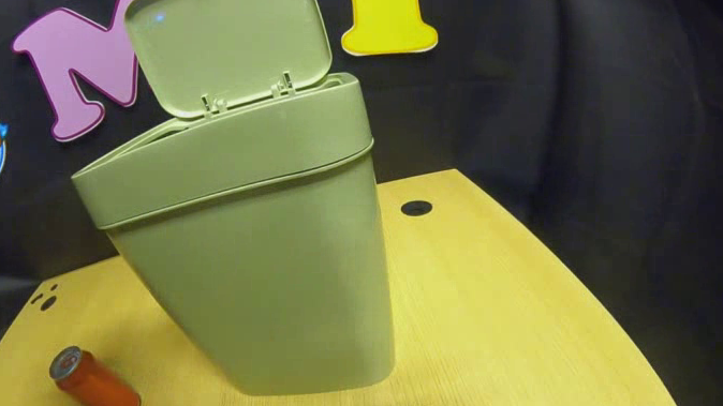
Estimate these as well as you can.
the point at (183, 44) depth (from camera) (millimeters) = 294
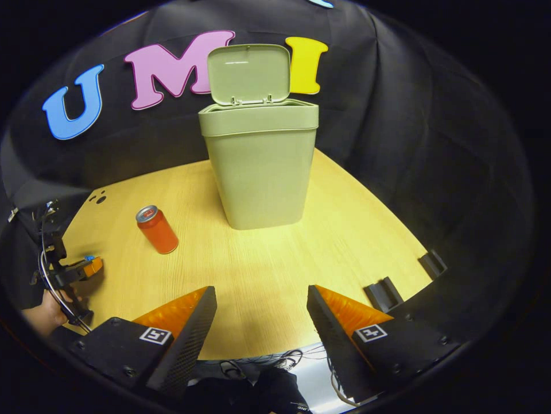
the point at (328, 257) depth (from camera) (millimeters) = 363
